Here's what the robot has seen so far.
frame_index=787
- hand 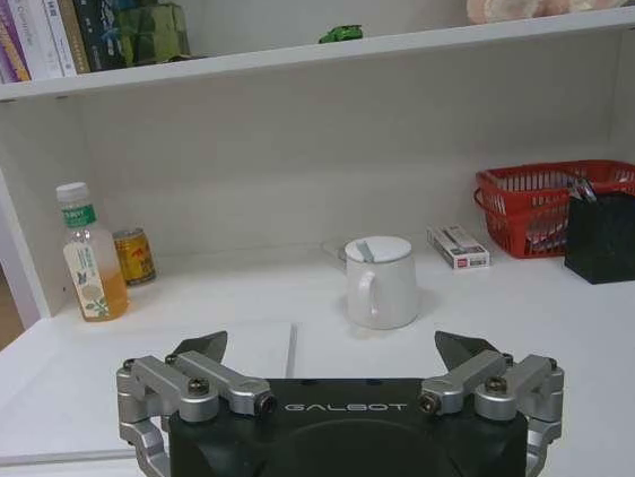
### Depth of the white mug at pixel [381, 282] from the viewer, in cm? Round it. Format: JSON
{"answer_cm": 54}

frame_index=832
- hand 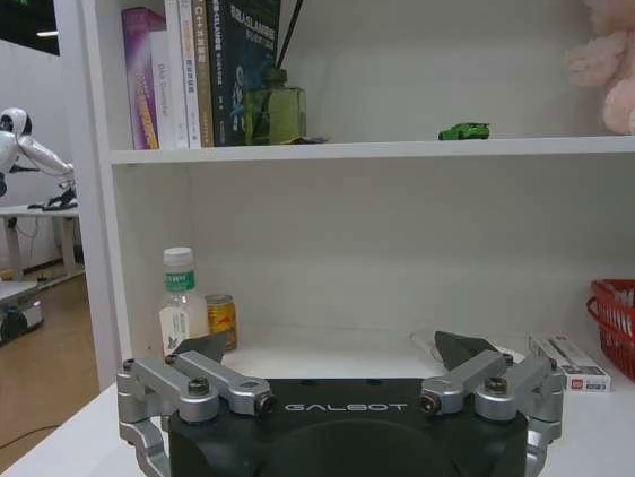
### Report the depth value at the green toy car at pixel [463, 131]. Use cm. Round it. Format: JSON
{"answer_cm": 59}

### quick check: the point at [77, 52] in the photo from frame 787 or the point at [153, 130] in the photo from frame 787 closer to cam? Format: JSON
{"answer": "point at [77, 52] in the photo from frame 787"}

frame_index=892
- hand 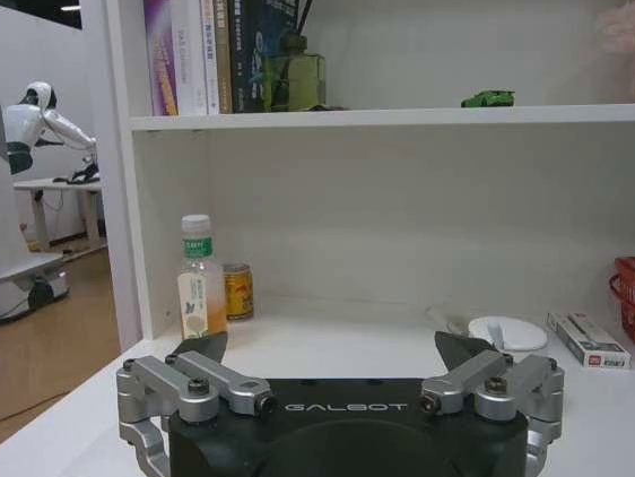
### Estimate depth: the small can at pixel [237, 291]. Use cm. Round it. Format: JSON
{"answer_cm": 75}

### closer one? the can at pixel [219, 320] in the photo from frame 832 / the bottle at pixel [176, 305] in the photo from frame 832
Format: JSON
{"answer": "bottle"}

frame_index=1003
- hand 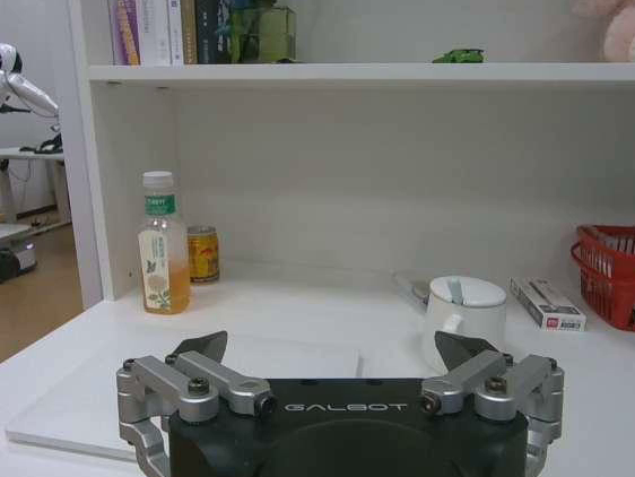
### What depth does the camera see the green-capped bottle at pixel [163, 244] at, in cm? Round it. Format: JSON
{"answer_cm": 61}

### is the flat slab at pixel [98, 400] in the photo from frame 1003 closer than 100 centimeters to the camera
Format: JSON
{"answer": true}

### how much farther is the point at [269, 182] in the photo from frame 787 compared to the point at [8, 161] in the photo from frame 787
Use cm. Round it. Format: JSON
{"answer_cm": 23}

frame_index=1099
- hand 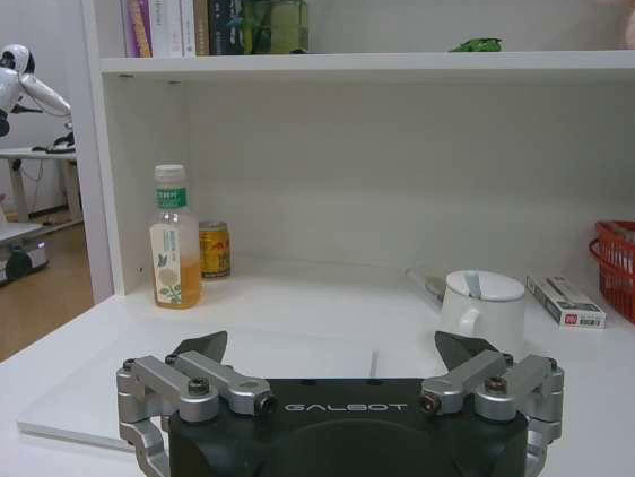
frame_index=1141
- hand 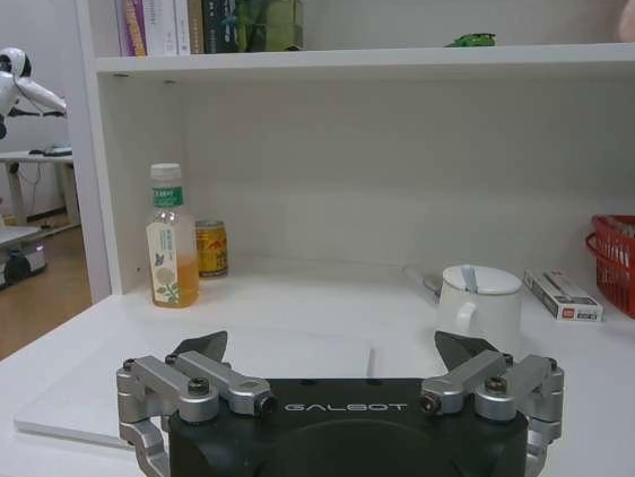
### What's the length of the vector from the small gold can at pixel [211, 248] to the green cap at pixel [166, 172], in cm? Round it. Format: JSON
{"answer_cm": 17}

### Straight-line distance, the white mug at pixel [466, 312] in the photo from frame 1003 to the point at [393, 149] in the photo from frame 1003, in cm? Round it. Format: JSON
{"answer_cm": 38}

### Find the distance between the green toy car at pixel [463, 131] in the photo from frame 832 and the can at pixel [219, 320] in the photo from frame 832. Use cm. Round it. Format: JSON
{"answer_cm": 48}

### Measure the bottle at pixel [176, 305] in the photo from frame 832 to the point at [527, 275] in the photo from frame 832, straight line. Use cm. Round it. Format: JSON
{"answer_cm": 59}

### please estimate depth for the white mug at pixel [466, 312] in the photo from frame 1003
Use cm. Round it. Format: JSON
{"answer_cm": 48}

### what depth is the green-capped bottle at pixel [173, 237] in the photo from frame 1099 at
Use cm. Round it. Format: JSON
{"answer_cm": 61}

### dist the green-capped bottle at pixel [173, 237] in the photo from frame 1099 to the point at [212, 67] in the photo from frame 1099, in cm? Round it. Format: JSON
{"answer_cm": 23}

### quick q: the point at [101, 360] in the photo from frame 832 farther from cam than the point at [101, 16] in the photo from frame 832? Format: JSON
{"answer": true}

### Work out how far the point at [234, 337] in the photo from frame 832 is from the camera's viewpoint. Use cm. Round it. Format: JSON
{"answer_cm": 76}

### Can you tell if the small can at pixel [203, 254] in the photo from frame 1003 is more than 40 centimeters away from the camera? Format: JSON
{"answer": true}

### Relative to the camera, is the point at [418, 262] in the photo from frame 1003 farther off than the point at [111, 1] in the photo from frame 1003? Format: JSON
{"answer": true}

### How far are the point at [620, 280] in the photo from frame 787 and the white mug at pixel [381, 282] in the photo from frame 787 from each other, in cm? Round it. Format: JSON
{"answer_cm": 34}

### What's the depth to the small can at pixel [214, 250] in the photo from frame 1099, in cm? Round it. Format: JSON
{"answer_cm": 73}

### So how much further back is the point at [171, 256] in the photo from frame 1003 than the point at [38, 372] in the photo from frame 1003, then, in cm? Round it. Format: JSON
{"answer_cm": 13}

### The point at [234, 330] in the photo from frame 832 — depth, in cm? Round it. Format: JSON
{"answer_cm": 76}

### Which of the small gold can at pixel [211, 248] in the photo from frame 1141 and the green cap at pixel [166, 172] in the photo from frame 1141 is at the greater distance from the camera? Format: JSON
{"answer": "small gold can"}

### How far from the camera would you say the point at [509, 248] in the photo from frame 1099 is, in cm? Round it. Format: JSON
{"answer_cm": 78}

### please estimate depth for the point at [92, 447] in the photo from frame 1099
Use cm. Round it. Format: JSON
{"answer_cm": 37}

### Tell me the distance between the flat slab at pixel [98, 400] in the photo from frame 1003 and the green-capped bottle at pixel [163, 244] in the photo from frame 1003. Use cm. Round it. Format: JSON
{"answer_cm": 24}

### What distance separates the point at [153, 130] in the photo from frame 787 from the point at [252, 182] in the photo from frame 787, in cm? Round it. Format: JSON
{"answer_cm": 21}

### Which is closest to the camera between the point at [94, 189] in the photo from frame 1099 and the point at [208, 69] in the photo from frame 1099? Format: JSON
{"answer": "point at [208, 69] in the photo from frame 1099"}

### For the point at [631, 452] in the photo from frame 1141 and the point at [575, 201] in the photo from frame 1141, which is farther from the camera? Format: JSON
{"answer": "point at [575, 201] in the photo from frame 1141"}

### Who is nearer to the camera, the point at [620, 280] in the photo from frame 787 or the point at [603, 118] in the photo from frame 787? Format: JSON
{"answer": "point at [620, 280] in the photo from frame 787"}

